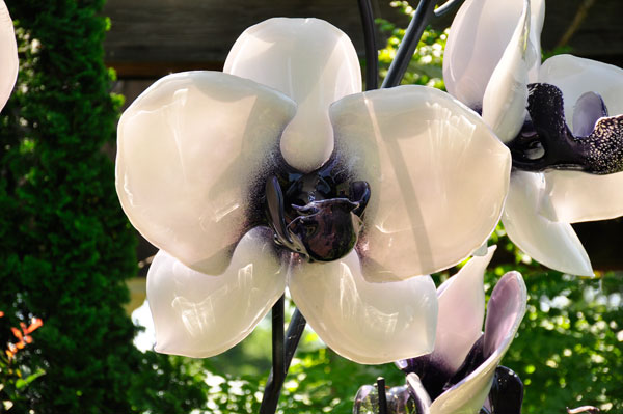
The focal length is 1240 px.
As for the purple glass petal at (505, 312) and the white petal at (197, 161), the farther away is the purple glass petal.
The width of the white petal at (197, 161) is 0.2 metres.
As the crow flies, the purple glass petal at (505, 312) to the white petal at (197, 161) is 0.4 metres.
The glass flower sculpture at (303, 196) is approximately 0.4 metres in width.
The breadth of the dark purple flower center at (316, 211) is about 0.1 metres.
